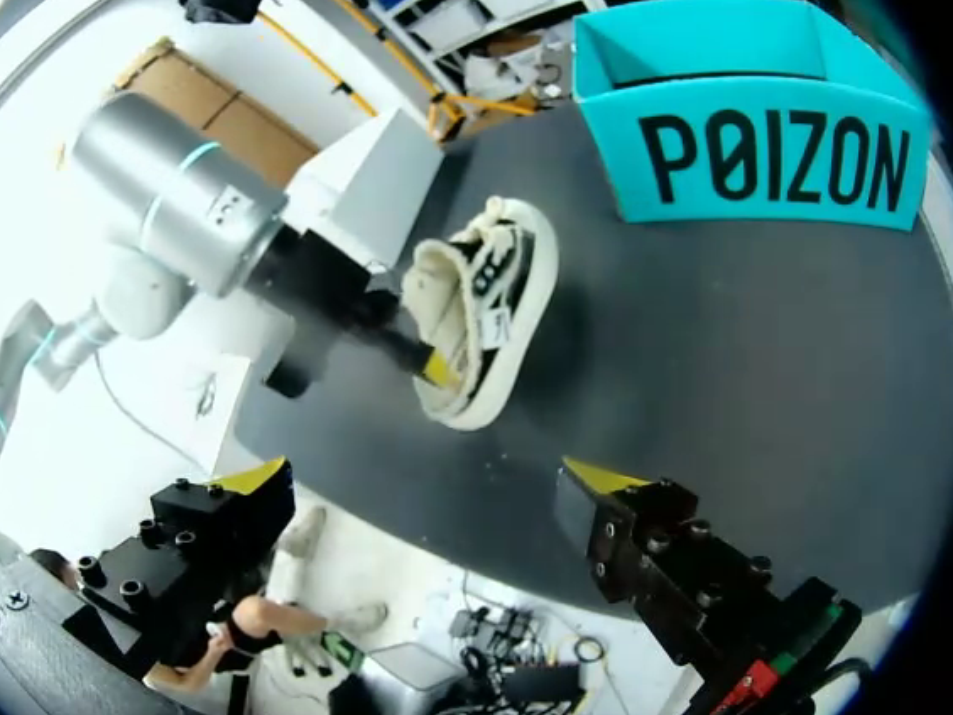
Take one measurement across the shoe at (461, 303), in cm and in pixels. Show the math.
Physical size ≈ 13.7 cm
Edge pixels: (403, 279), (532, 333)
Size in pixels = √((532 - 403)² + (333 - 279)²) = 140 px
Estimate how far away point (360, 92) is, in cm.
189.4
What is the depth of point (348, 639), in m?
1.063
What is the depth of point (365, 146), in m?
0.672
